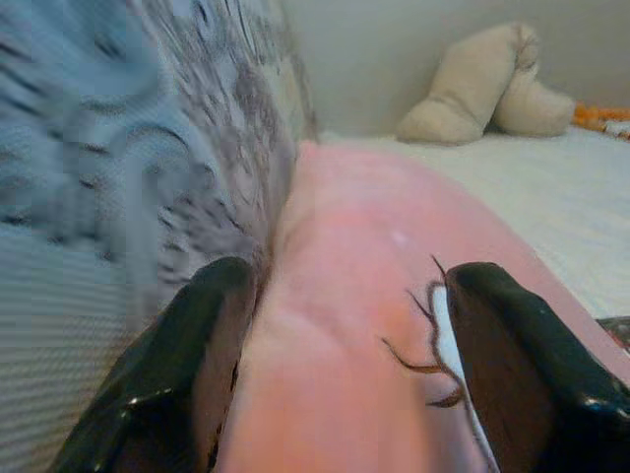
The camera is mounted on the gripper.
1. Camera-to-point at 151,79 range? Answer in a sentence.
I'd estimate 125 millimeters.
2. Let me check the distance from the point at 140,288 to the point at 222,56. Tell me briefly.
Approximately 172 millimeters.
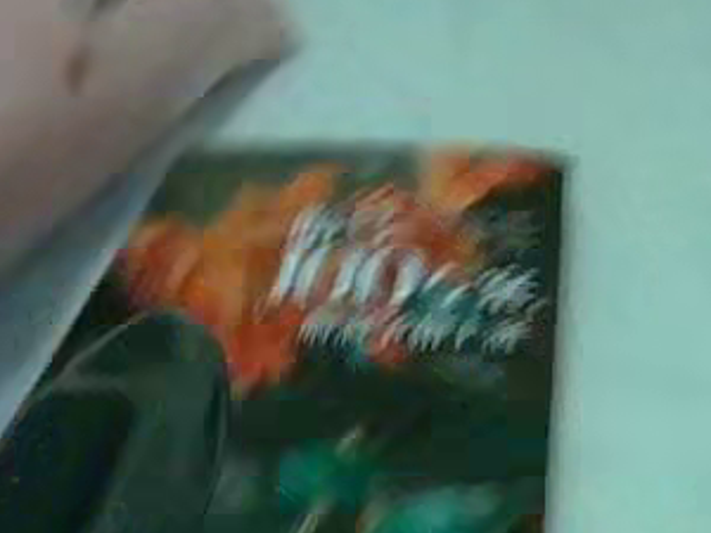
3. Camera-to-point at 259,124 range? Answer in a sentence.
I'd estimate 398 millimeters.
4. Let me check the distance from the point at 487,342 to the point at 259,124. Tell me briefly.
Approximately 167 millimeters.
